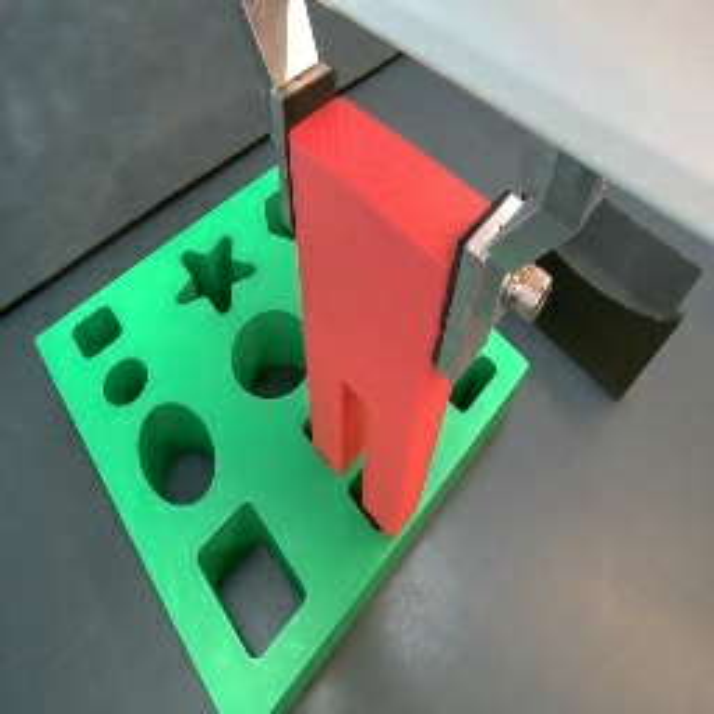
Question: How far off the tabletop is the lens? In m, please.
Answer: The camera is at 0.280 meters.

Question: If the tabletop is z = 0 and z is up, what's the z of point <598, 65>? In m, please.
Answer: Its height is 0.249 meters.

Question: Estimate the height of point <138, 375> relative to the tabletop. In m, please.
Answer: It's 0.037 meters up.

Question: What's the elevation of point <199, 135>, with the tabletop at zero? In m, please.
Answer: It's 0.025 meters up.

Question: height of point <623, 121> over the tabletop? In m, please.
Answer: Its height is 0.245 meters.

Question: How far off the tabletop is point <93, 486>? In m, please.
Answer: Its height is 0.000 meters.

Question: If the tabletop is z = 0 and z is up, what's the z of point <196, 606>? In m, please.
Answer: Its height is 0.049 meters.

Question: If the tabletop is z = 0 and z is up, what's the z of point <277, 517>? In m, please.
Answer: It's 0.049 meters up.

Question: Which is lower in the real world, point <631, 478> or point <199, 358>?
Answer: It's point <631, 478>.

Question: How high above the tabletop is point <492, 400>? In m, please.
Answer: Its height is 0.049 meters.

